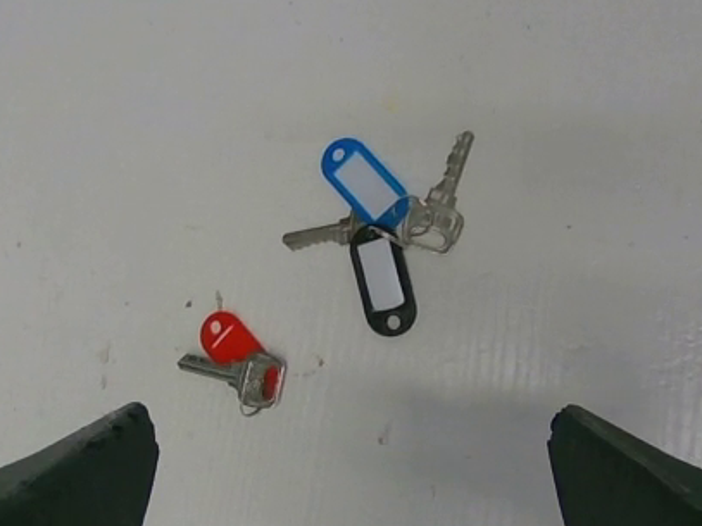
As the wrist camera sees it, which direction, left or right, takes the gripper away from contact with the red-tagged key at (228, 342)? right
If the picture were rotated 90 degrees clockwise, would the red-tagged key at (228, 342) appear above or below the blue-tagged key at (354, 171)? above
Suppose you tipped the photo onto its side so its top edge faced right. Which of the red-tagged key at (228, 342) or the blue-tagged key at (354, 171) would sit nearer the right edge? the blue-tagged key
